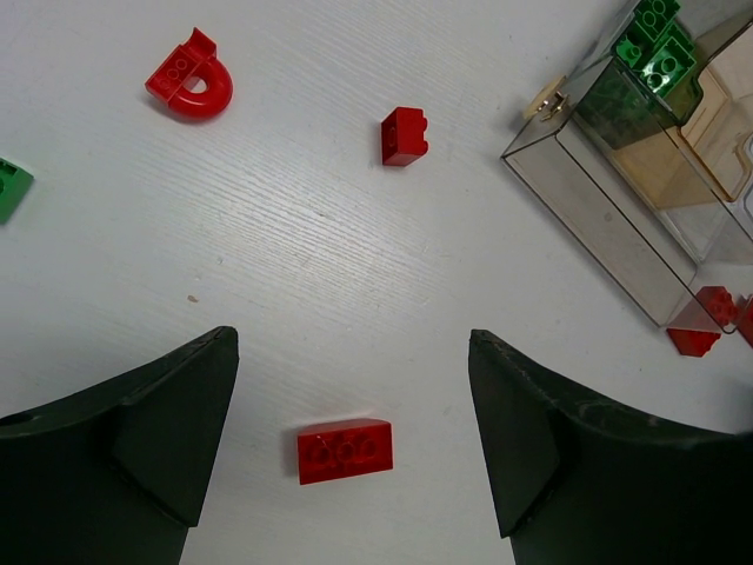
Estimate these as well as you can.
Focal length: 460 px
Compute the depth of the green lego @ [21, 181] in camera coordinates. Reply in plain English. The depth of the green lego @ [21, 181] is 25.8 cm.
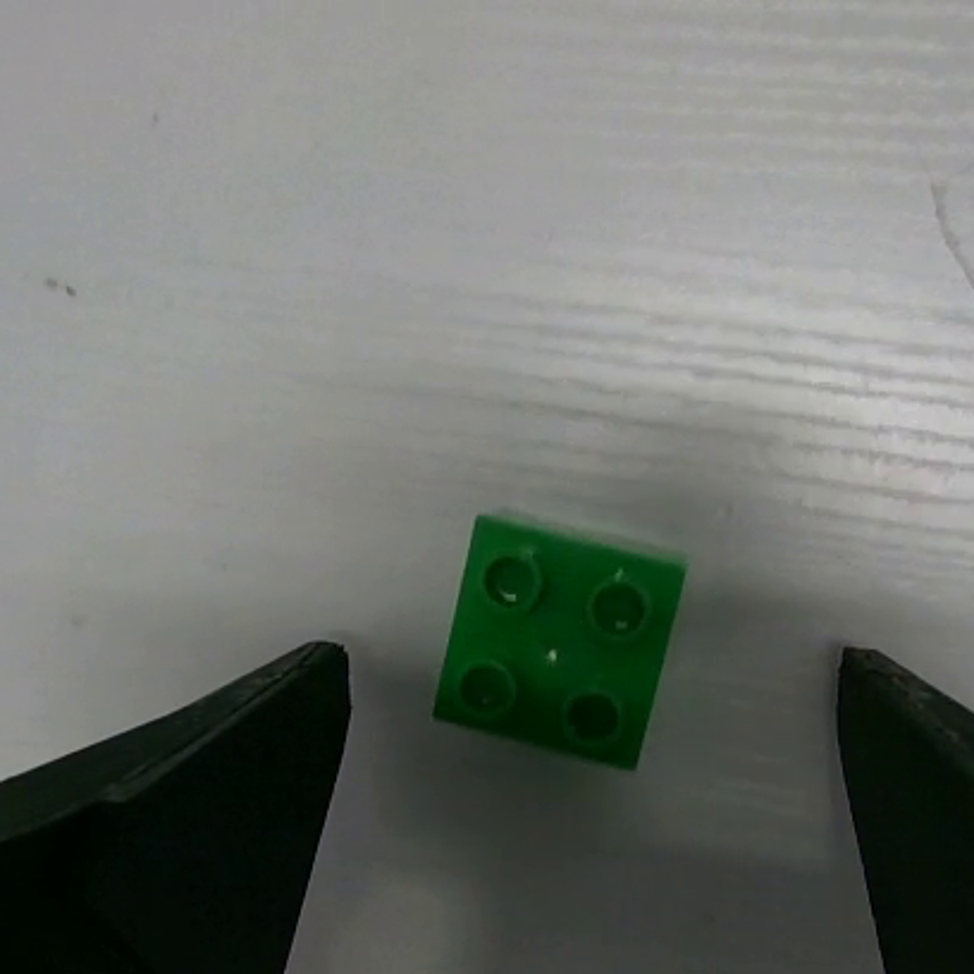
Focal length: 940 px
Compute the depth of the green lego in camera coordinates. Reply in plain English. The depth of the green lego is 13.5 cm.
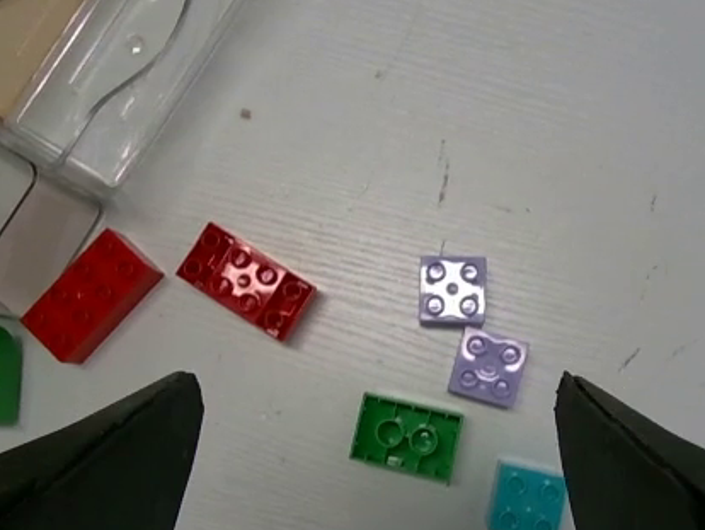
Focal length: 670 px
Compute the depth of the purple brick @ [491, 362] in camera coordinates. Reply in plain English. The depth of the purple brick @ [491, 362] is 31.2 cm.
